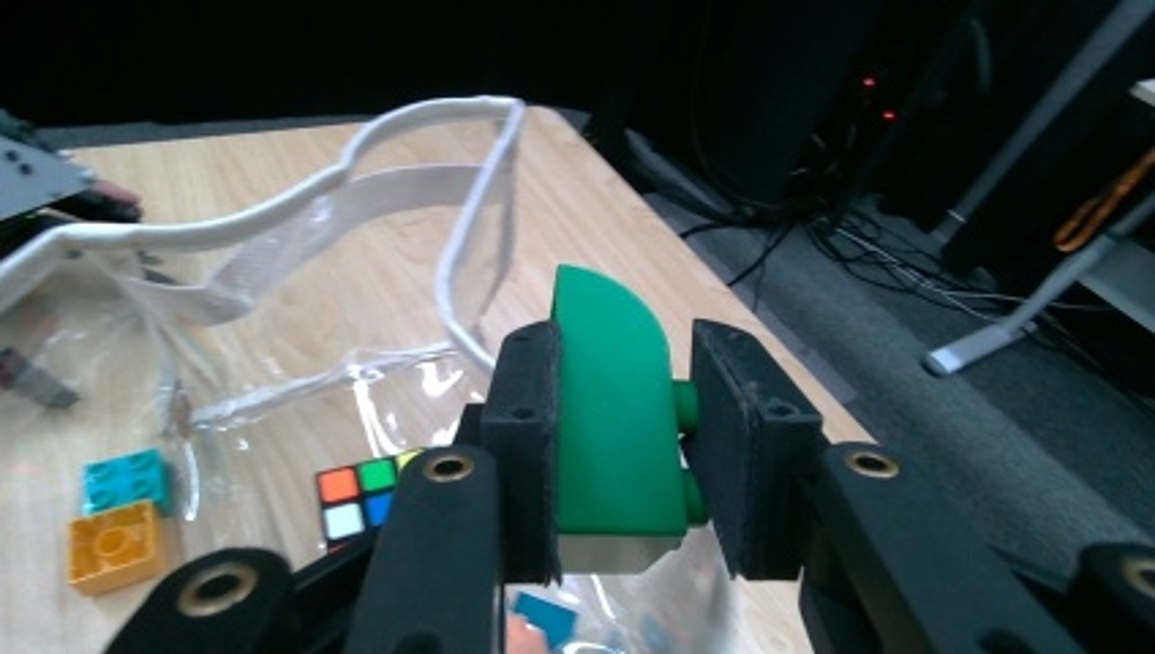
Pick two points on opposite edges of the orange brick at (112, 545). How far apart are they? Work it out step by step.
Physical size ≈ 3.6 cm
Opposite edges: (104, 513), (124, 587)
Size in the image = √((124 - 104)² + (587 - 513)²) = 77 px
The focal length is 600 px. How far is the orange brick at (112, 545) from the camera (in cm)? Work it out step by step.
Distance = focal length · physical size / size in the image = 600 · 3.6 / 77 = 28.1 cm
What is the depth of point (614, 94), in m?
1.61
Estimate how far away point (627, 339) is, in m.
0.11
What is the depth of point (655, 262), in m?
0.54
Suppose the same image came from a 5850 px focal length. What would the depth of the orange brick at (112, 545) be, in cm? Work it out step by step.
Distance = focal length · physical size / size in the image = 5850 · 3.6 / 77 = 273.5 cm
